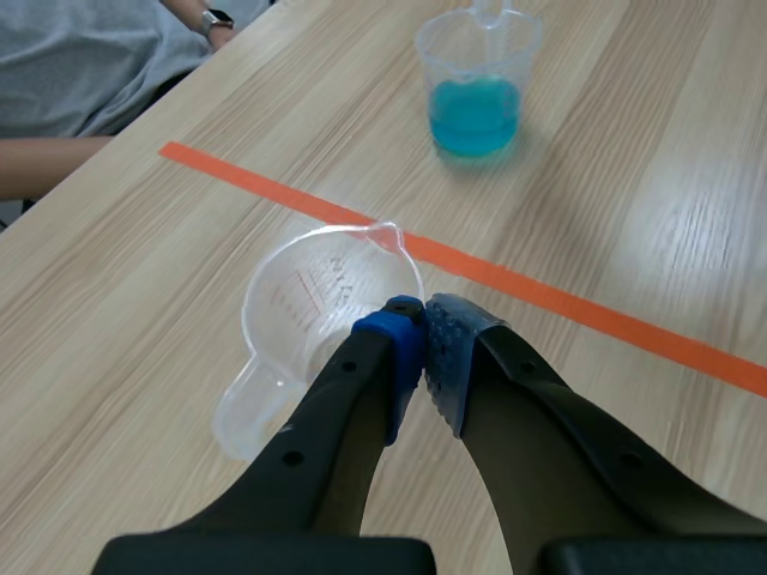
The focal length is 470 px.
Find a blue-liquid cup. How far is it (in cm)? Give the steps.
Position in the image: (477, 54)
Endpoints: (425, 66), (524, 92)
Size in pixels = √((524 - 425)² + (92 - 66)²) = 102 px
Physical size ≈ 8.1 cm
Distance = focal length × physical size / size in pixels = 470 × 8.1 / 102 = 37.3 cm
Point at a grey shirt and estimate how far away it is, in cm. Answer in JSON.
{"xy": [84, 62], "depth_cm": 64.9}
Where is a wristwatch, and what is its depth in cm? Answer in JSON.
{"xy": [213, 18], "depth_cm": 83.3}
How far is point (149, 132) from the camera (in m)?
0.473
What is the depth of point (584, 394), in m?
0.286
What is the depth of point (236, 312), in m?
0.346
